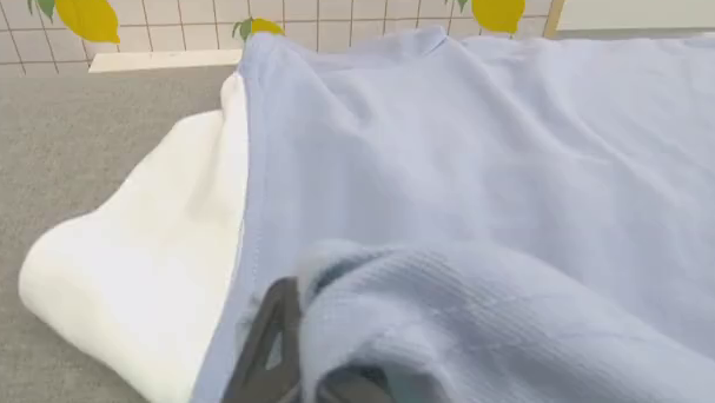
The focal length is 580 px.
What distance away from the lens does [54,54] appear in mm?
846

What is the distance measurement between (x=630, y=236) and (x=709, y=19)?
1.132 m

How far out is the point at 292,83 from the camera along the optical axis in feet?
1.005

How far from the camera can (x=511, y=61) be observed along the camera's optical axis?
1.210ft

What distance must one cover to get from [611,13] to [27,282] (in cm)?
116.5

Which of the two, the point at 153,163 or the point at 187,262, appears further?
the point at 153,163

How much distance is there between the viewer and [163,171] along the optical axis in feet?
0.818

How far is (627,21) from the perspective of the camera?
115.0cm

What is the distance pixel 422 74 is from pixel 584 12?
894 millimetres

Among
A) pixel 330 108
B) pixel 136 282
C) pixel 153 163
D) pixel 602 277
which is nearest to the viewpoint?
pixel 136 282

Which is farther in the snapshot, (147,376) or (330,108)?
(330,108)

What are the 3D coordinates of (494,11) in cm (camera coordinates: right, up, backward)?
(19.9, 28.3, -91.4)

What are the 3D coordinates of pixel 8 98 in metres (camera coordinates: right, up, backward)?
(-0.211, 0.064, -0.329)

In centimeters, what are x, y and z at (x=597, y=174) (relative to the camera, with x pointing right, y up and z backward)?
(10.6, 1.1, -27.3)

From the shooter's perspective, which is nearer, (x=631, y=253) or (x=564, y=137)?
(x=631, y=253)

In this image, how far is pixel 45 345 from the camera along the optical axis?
187 millimetres

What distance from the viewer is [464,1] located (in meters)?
0.896

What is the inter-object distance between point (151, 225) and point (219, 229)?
0.029 metres

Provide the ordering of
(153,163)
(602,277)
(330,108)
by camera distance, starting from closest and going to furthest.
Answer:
(602,277) → (153,163) → (330,108)

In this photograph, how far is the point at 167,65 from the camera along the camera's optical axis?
2.775 ft

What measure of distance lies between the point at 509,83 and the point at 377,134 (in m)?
0.110

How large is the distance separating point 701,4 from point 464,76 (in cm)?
101.9

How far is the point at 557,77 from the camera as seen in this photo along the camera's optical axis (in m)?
0.351
